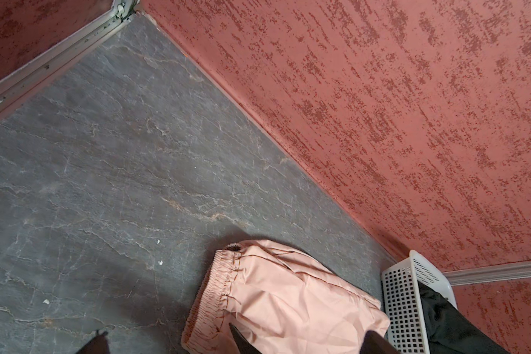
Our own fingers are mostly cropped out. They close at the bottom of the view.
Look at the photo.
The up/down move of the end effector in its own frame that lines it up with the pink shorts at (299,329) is 29.6 centimeters down.
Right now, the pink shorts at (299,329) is 39.8 centimeters from the gripper tips.
